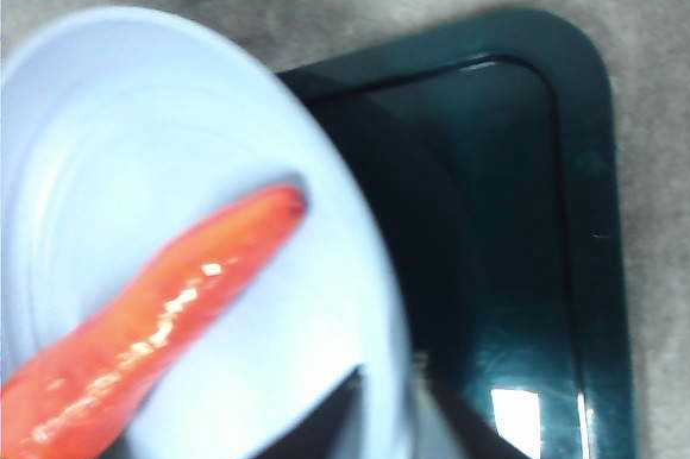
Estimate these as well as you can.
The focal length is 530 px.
**As the gripper's camera sees it, which way, up or down, to aim at the dark tray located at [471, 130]?**
up

**What translation, sideways and vertical only, points the jaws at the plate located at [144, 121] (centimetres)?**
8.6 cm left and 5.4 cm up

**Along the approach direction, how far is the dark tray past the fingertips (centimetres)?**
4.9 cm

**How big is the gap between the gripper tips and the carrot (centimetres)?**
11.8 cm

**how far is the dark tray off the gripper centerline, left or right (centimetres)?**
2.2 cm right

